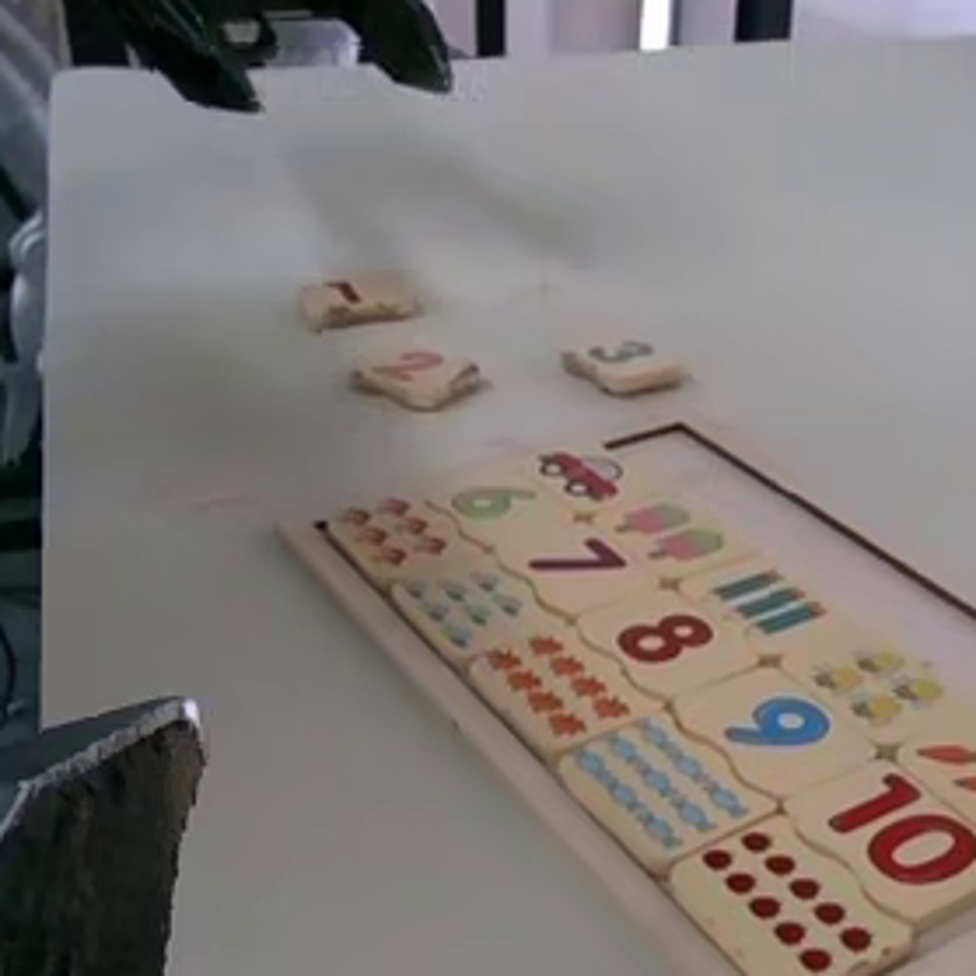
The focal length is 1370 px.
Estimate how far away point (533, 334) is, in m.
0.45
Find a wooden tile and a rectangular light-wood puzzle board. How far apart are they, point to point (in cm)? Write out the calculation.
Wooden tile: pixel (921, 862), depth ≈ 24.0 cm
Rectangular light-wood puzzle board: pixel (862, 802), depth ≈ 25.4 cm
Offset across the image ≈ 1.2 cm
Depth offset = 25.4 − 24.0 = 1.4 cm
Total distance = √(offset across the image² + depth offset²) = √(1.2² + 1.4²) = 1.8 cm
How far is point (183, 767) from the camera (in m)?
0.10
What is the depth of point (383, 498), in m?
0.36
